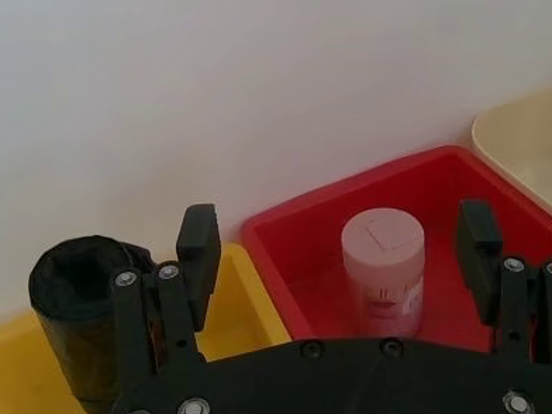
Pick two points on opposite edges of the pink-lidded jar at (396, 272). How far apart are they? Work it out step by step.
True size ≈ 4.6 cm
Endpoints: (347, 272), (423, 272)
Apparent size = 423 − 347 = 76 px
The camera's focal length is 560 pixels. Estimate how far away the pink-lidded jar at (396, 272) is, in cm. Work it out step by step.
Distance from the camera = focal length × true size / apparent size = 560 × 4.6 / 76 = 33.9 cm
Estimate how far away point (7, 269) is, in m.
0.316
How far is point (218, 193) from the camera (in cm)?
35.5
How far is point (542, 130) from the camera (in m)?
0.485
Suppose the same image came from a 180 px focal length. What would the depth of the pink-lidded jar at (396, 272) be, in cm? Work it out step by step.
Distance from the camera = focal length × true size / apparent size = 180 × 4.6 / 76 = 10.9 cm
